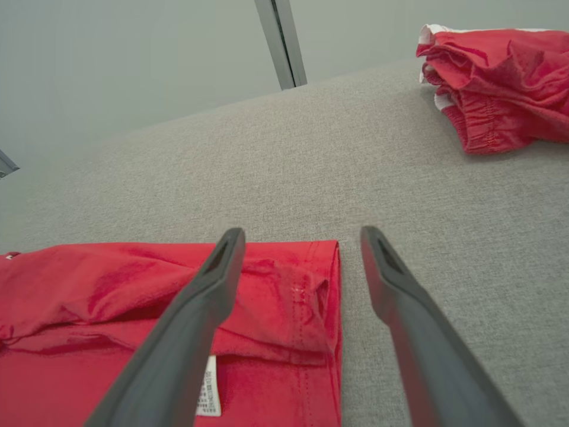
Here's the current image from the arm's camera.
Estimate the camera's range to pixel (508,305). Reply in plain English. The camera is 15.5 centimetres from pixel (508,305).
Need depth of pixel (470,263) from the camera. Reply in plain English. Depth: 17.4 centimetres.
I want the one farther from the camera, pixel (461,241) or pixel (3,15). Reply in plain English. Looks like pixel (3,15).
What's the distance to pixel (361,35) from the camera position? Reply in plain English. I'd estimate 68.6 centimetres.
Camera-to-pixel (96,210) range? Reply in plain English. Around 32.7 centimetres.
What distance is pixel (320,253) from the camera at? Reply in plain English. It's 18.4 centimetres away.
